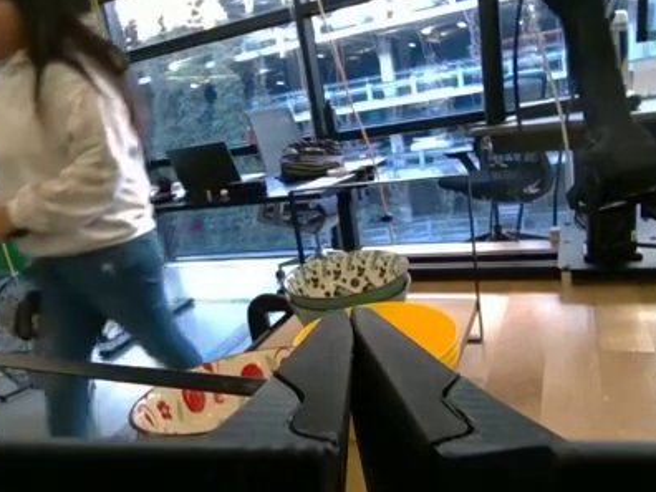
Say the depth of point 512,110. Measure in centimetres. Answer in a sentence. In camera coordinates, point 512,110 has a depth of 136.9 centimetres.
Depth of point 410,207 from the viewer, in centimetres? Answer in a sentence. Seen from the camera, point 410,207 lies at a depth of 321.3 centimetres.
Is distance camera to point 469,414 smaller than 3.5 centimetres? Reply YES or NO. NO
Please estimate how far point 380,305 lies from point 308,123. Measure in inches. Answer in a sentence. The vector from point 380,305 to point 308,123 has a length of 122.9 inches.
